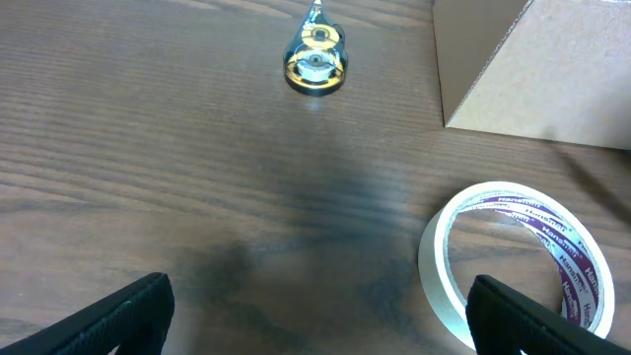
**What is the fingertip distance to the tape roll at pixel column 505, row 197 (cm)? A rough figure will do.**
about 14 cm

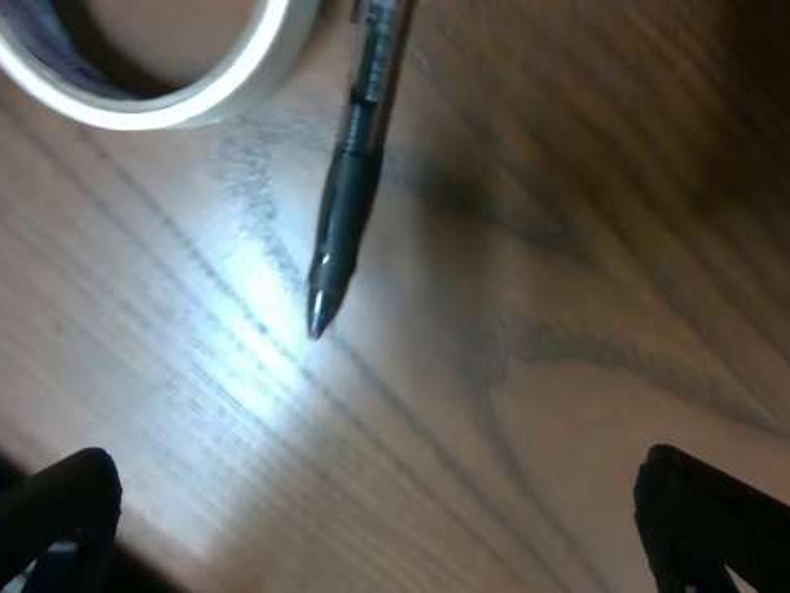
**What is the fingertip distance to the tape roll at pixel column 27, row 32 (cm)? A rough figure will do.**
about 15 cm

